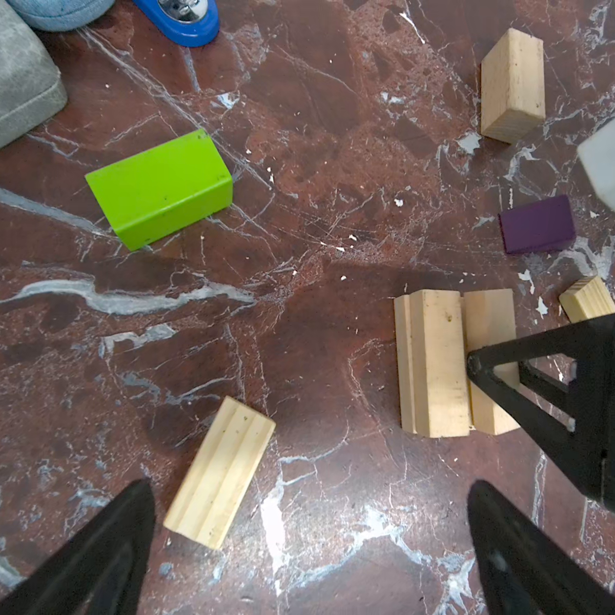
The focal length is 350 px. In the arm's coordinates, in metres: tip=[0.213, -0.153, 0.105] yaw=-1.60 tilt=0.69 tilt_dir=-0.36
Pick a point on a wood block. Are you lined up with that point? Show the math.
Wood block: at (208, 498)
Going straight down, the gripper lands at: (266, 446)
Gap right in the picture ≈ -0.027 m
Gap up in the picture ≈ -0.021 m
Picture right, in the arm's axes = (cos(yaw), sin(yaw)) = (cos(-1.60), sin(-1.60)) = (-0.029, -1.000)
Picture up, in the arm's axes = (-sin(yaw), cos(yaw)) = (1.000, -0.029)
Move = gap right * picture right + gap up * picture up = -0.027 * (-0.029, -1.000) + (-0.021) * (1.000, -0.029) = (-0.020, 0.028) m
New position = tip + move = (0.213, -0.153) + (-0.020, 0.028) = (0.193, -0.125) m
Distance to move = sqrt((-0.020)^2 + 0.028^2) = 0.034 m
Lined up (within 0.02 m)? 0.034 >= 0.02, so no
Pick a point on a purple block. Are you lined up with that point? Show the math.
Purple block: at (536, 227)
Going straight down, the gripper lands at: (266, 446)
Gap right in the picture ≈ 0.184 m
Gap up in the picture ≈ 0.126 m
Picture right, in the arm's axes = (cos(yaw), sin(yaw)) = (cos(-1.60), sin(-1.60)) = (-0.029, -1.000)
Picture up, in the arm's axes = (-sin(yaw), cos(yaw)) = (1.000, -0.029)
Move = gap right * picture right + gap up * picture up = 0.184 * (-0.029, -1.000) + 0.126 * (1.000, -0.029) = (0.121, -0.188) m
New position = tip + move = (0.213, -0.153) + (0.121, -0.188) = (0.334, -0.341) m
Distance to move = sqrt(0.121^2 + (-0.188)^2) = 0.224 m
Lined up (within 0.02 m)? 0.224 >= 0.02, so no
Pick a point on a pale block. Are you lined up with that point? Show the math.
Pale block: at (588, 302)
Going straight down, the gripper lands at: (266, 446)
Gap right in the picture ≈ 0.225 m
Gap up in the picture ≈ 0.080 m
Picture right, in the arm's axes = (cos(yaw), sin(yaw)) = (cos(-1.60), sin(-1.60)) = (-0.029, -1.000)
Picture up, in the arm's axes = (-sin(yaw), cos(yaw)) = (1.000, -0.029)
Move = gap right * picture right + gap up * picture up = 0.225 * (-0.029, -1.000) + 0.080 * (1.000, -0.029) = (0.073, -0.227) m
New position = tip + move = (0.213, -0.153) + (0.073, -0.227) = (0.286, -0.380) m
Distance to move = sqrt(0.073^2 + (-0.227)^2) = 0.238 m
Lined up (within 0.02 m)? 0.238 >= 0.02, so no
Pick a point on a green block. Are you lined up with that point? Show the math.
Green block: at (167, 186)
Going straight down, the gripper lands at: (266, 446)
Gap right in the picture ≈ -0.052 m
Gap up in the picture ≈ 0.118 m
Picture right, in the arm's axes = (cos(yaw), sin(yaw)) = (cos(-1.60), sin(-1.60)) = (-0.029, -1.000)
Picture up, in the arm's axes = (-sin(yaw), cos(yaw)) = (1.000, -0.029)
Move = gap right * picture right + gap up * picture up = -0.052 * (-0.029, -1.000) + 0.118 * (1.000, -0.029) = (0.120, 0.049) m
New position = tip + move = (0.213, -0.153) + (0.120, 0.049) = (0.333, -0.104) m
Distance to move = sqrt(0.120^2 + 0.049^2) = 0.130 m
Lined up (within 0.02 m)? 0.130 >= 0.02, so no
